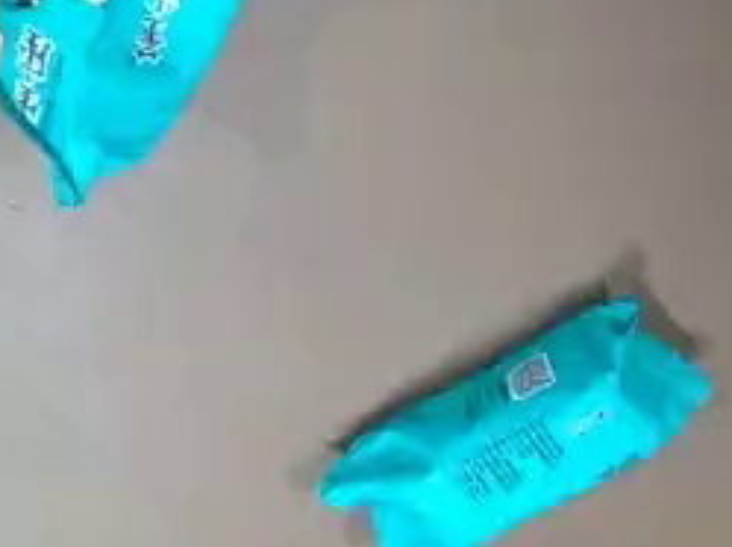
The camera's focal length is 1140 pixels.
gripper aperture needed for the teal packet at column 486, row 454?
5.1 centimeters

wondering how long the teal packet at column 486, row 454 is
11.6 centimeters

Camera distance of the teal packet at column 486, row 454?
36.5 centimeters

